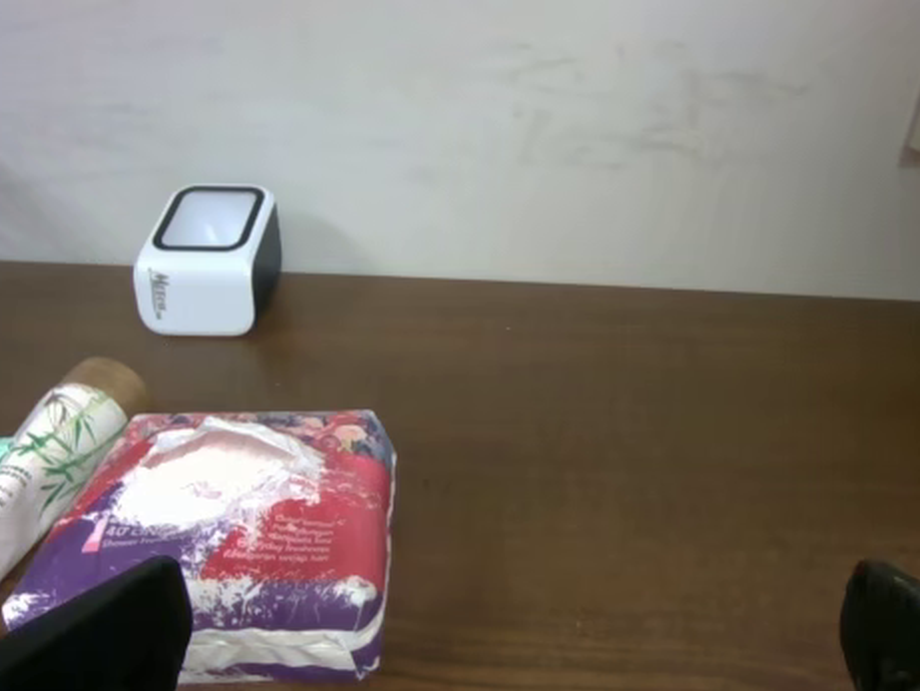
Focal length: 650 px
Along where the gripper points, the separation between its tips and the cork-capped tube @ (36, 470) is seven inches.
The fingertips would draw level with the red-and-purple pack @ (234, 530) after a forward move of five inches.
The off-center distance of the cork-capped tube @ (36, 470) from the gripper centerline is nine inches left.
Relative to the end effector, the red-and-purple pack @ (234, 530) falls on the left.
